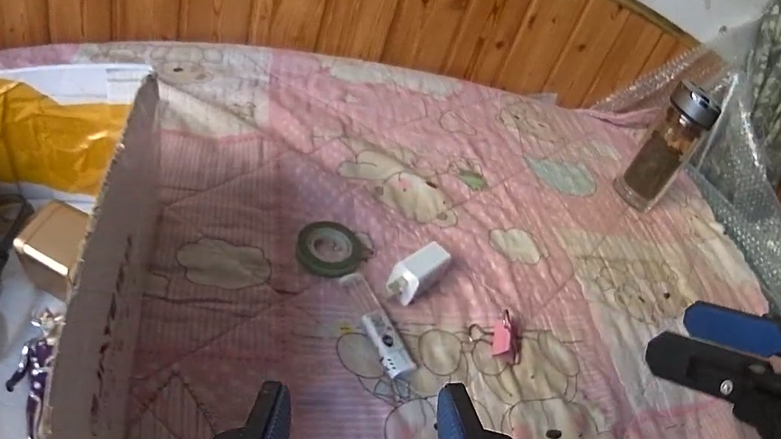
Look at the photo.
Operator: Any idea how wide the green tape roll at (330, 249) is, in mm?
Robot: That'd be about 51 mm.
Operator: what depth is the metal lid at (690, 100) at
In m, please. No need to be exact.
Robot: The camera is 0.41 m from the metal lid at (690, 100).
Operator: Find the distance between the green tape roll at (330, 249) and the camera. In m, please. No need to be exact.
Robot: Looks like 0.34 m.
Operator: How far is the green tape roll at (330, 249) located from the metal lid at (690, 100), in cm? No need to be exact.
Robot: Approximately 47 cm.
